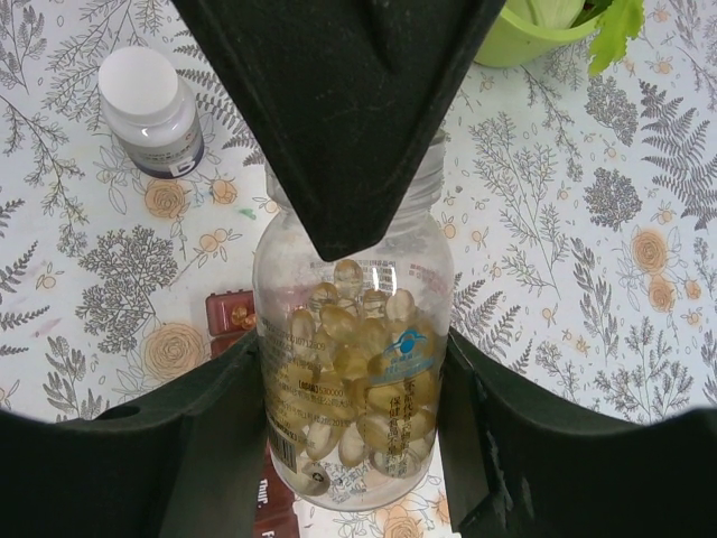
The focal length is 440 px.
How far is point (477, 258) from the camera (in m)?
0.36
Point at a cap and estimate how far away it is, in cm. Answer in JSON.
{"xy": [138, 79], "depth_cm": 22.6}
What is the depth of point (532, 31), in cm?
30.2
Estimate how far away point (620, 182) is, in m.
0.40
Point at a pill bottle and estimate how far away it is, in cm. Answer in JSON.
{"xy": [352, 330], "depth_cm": 9.3}
